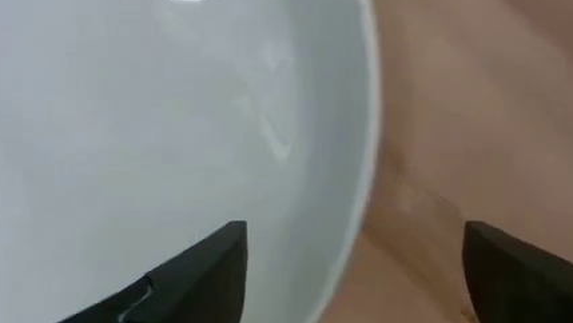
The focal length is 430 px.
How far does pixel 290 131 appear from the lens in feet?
0.462

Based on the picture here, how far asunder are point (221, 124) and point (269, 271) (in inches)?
2.00

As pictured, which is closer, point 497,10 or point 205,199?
point 497,10

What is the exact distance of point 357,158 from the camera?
0.120m

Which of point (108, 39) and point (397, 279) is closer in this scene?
point (397, 279)

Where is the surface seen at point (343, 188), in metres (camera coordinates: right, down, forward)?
(0.016, 0.008, 0.122)

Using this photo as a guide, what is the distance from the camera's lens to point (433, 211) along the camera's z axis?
0.126 meters

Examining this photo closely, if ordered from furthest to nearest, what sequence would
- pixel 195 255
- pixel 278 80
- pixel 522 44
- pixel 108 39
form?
pixel 108 39
pixel 278 80
pixel 522 44
pixel 195 255

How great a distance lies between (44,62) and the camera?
0.181m

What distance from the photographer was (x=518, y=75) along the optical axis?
0.119 metres

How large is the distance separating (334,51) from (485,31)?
0.045m

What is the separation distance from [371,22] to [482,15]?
33 millimetres

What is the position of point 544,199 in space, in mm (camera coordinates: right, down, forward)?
(72, 11, 115)

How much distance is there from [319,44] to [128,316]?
0.102m

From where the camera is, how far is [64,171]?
6.78 inches

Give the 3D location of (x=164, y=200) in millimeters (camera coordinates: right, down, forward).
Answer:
(-41, 14, 154)

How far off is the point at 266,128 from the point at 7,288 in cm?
12.1

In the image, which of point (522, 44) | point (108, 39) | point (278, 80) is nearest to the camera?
point (522, 44)

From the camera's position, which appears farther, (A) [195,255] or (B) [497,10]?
(B) [497,10]

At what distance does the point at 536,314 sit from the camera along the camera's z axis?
7.3 cm

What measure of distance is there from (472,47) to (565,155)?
0.041 m

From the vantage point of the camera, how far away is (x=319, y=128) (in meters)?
0.137

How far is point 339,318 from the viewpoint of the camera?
135mm
